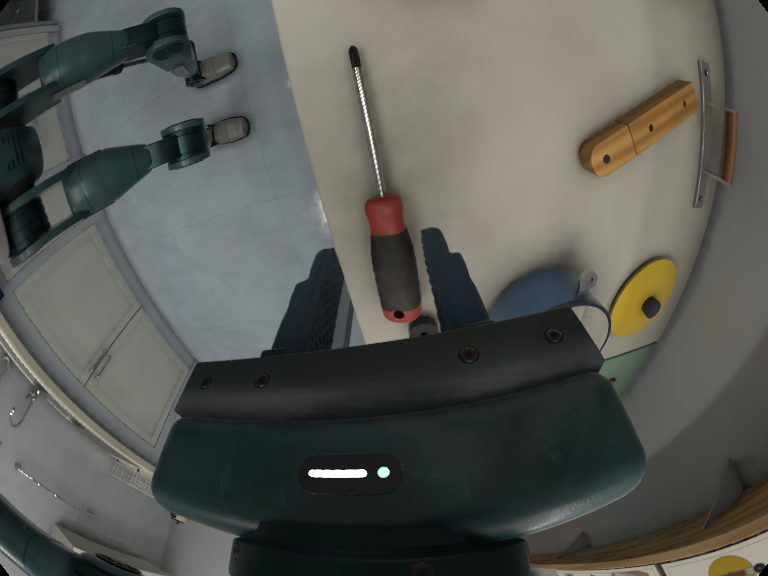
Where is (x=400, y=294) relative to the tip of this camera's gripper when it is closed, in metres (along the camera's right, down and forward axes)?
(0.014, 0.023, 0.055)

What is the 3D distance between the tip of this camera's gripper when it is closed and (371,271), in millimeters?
81

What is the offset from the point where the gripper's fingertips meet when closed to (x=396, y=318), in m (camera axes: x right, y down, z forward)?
(0.012, 0.042, 0.068)

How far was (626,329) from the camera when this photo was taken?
26.5cm

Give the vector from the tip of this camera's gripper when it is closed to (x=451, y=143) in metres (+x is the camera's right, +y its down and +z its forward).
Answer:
(0.047, -0.079, 0.019)

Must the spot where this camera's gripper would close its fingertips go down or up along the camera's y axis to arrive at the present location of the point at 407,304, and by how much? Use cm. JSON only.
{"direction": "down", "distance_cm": 3.0}

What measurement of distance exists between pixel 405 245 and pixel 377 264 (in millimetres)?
24

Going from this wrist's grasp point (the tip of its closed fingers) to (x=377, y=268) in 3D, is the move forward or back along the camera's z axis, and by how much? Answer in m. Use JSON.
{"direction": "forward", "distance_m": 0.048}

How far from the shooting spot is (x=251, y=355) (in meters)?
1.554

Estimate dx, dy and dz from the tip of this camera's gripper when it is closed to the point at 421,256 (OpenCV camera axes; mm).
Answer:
(32, -7, 72)

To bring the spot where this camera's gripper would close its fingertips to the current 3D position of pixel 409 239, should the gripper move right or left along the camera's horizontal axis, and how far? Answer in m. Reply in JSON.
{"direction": "right", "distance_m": 0.020}

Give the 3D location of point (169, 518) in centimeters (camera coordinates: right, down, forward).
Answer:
(-168.0, 180.6, 123.8)

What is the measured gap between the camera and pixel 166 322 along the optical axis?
140.6 cm

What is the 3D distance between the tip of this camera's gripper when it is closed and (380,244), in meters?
0.040

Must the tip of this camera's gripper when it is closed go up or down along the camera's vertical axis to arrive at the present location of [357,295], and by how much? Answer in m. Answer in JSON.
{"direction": "down", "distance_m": 0.025}

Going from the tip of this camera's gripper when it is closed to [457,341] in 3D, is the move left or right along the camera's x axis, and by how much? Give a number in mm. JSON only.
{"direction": "right", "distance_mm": 19}

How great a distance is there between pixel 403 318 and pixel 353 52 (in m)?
0.190

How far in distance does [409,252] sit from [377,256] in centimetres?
2.2

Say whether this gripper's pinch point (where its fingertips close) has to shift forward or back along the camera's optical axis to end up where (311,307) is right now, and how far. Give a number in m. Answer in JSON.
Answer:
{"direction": "back", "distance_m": 0.043}

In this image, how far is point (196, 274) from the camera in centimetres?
121.0
